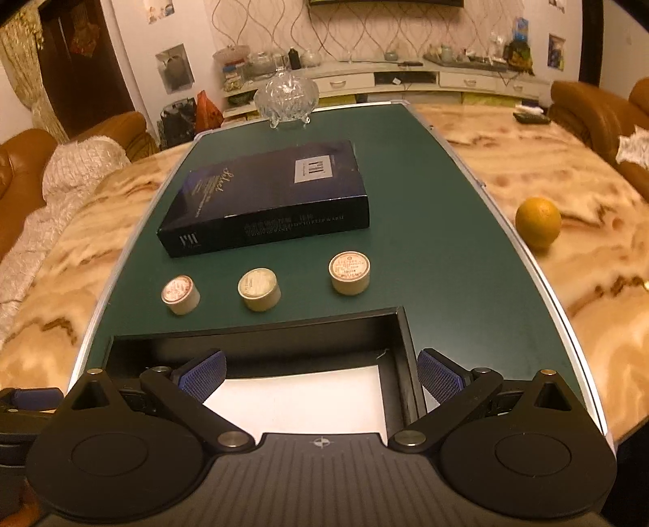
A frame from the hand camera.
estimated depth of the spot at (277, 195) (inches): 14.0
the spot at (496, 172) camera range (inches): 17.5
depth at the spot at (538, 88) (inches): 59.9
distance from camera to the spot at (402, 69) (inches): 60.8
